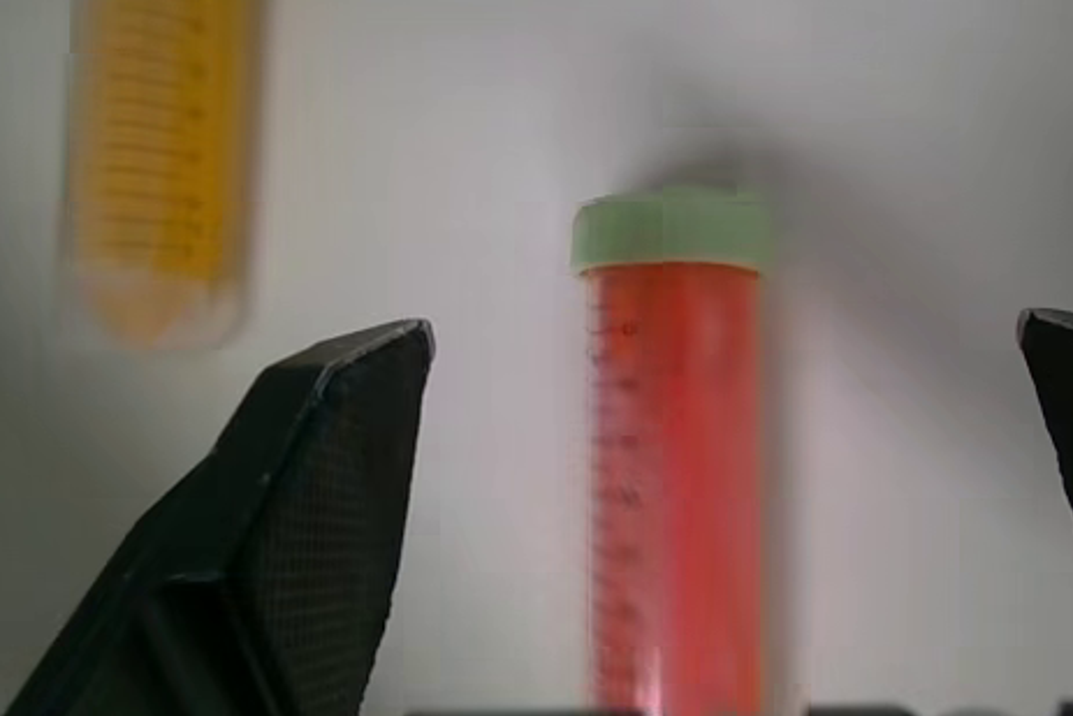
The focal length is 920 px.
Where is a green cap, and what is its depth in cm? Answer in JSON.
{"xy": [670, 225], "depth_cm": 15.1}
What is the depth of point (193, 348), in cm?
19.0
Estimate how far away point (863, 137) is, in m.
0.170
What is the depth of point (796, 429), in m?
0.167
